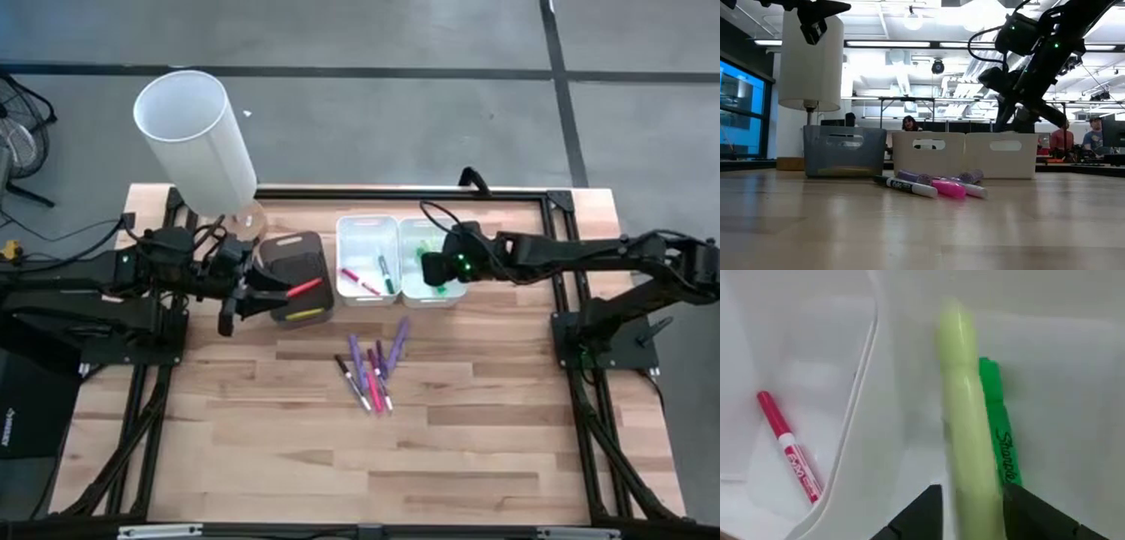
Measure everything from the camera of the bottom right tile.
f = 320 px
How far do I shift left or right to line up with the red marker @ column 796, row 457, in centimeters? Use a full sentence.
Relative to the jaws, the side-to-side position of the red marker @ column 796, row 457 is 12.0 centimeters to the left.
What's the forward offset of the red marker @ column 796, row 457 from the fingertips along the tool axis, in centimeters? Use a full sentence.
In the gripper's forward direction, the gap from the tips to the red marker @ column 796, row 457 measures 11.6 centimeters.
